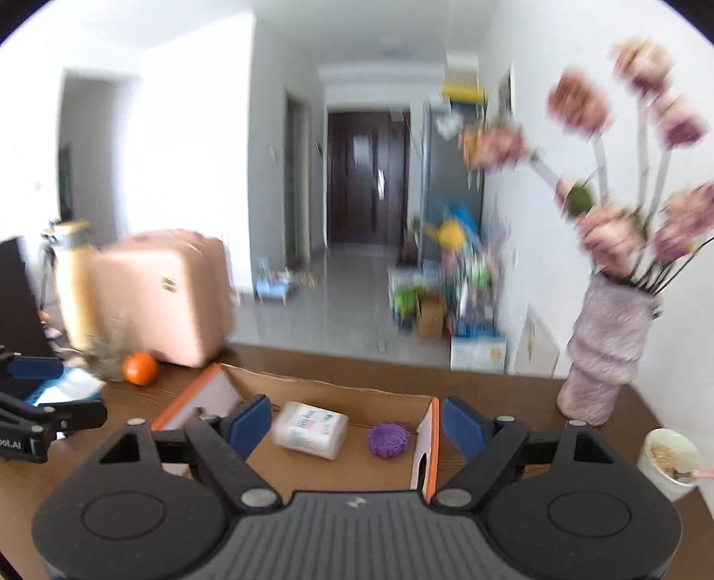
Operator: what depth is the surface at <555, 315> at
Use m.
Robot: Approximately 1.09 metres.
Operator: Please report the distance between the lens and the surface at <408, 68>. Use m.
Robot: Approximately 3.32 metres.
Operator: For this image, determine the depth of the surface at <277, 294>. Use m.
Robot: Approximately 2.98 metres.
